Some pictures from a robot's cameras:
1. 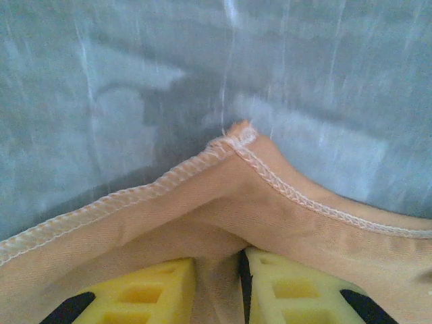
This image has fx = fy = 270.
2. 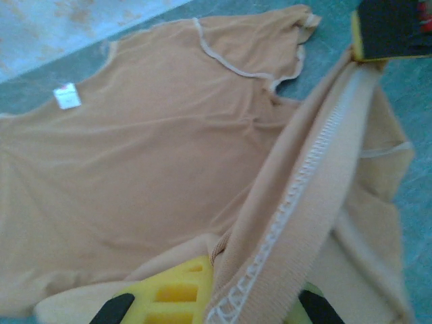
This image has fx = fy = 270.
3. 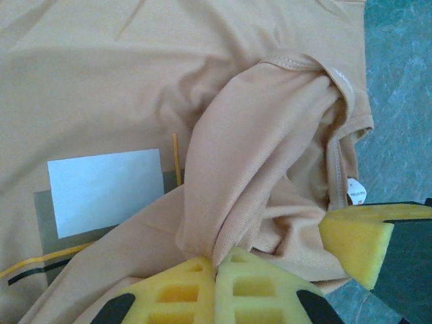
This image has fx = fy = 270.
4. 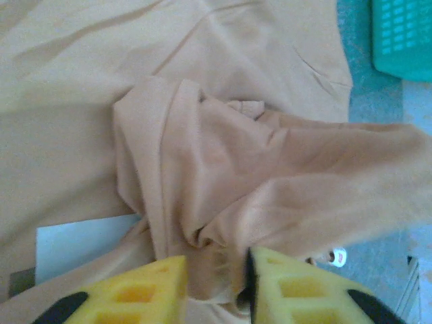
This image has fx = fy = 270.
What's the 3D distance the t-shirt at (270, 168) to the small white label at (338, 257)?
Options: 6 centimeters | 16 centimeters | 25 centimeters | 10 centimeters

16 centimeters

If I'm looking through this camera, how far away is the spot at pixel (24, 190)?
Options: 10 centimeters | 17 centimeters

10 centimeters

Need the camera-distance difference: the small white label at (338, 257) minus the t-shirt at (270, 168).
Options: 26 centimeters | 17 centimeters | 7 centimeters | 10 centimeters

10 centimeters

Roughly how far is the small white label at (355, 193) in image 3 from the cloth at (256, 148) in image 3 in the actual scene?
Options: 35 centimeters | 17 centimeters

17 centimeters

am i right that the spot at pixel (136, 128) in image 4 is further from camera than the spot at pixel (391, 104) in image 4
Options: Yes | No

No

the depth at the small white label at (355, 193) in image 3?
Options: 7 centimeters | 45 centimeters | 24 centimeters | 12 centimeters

24 centimeters

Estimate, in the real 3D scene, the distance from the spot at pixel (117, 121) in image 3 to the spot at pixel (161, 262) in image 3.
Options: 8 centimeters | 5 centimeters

8 centimeters

